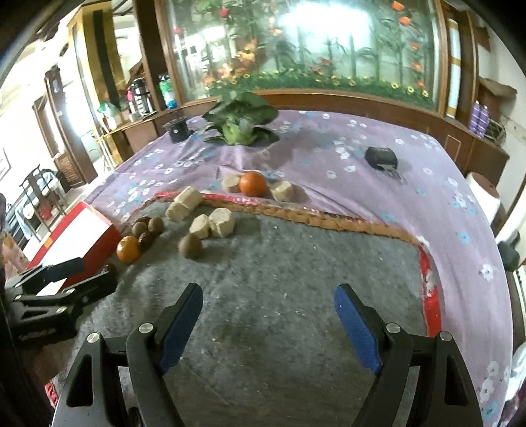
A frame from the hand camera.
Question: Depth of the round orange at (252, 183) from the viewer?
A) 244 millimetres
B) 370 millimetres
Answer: A

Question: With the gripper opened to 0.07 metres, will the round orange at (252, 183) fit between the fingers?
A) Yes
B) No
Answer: A

